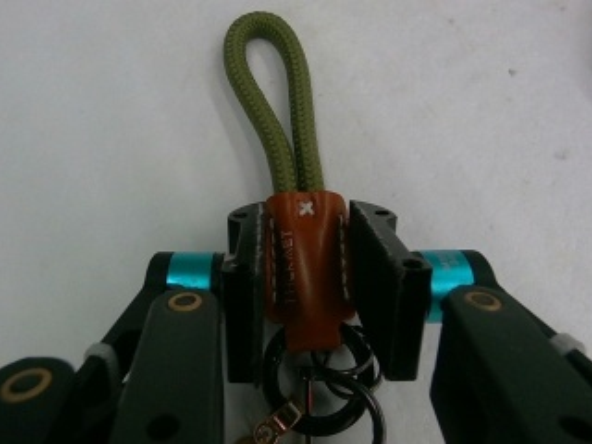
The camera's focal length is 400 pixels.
the spot at [304, 330] camera range:
86 mm
proximity winner the spot at [465, 108] vs the keychain at [304, 265]:
the keychain at [304, 265]
3D dist the spot at [198, 221] to the spot at [494, 165]:
90 mm
